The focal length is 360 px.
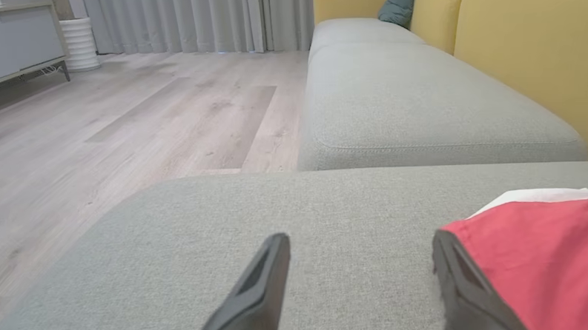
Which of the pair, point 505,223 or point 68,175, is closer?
point 505,223

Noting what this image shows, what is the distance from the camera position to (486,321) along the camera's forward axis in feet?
0.214

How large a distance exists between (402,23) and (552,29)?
1589 mm

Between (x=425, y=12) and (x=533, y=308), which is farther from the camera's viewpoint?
(x=425, y=12)

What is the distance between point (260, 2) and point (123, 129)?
7.362 ft

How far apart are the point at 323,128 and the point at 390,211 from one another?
379 millimetres

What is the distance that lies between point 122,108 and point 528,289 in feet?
7.515

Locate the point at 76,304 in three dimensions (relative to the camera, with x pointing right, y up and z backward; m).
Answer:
(-0.174, -0.113, -0.309)

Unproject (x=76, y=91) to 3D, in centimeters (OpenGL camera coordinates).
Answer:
(-136.2, 45.4, -260.4)

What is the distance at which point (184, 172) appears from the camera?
138.4cm

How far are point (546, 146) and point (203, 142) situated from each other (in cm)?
133.7

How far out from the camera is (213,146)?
1.596 metres

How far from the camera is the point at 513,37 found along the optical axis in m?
1.012

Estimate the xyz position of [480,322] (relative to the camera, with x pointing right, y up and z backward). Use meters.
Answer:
(0.038, -0.033, -0.067)

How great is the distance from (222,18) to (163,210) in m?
3.600

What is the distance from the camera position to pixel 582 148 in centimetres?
62.5

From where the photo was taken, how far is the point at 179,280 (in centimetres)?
31.0

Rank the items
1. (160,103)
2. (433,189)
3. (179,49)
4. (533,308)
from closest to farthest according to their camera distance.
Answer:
(533,308)
(433,189)
(160,103)
(179,49)

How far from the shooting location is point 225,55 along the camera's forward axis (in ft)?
11.961

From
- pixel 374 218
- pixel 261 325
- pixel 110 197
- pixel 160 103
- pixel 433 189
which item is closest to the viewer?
pixel 261 325

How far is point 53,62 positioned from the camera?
108.67 inches

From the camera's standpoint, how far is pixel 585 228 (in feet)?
0.706
